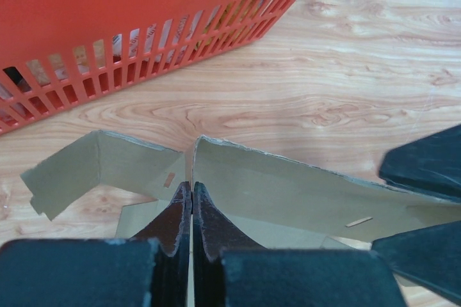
In the left-right direction, the red basket seen at (22, 61) is displaced from the claw by 4.5 inches left.
The gripper's remaining advance to be level with the red basket seen at (22, 61) is 3.3 inches.
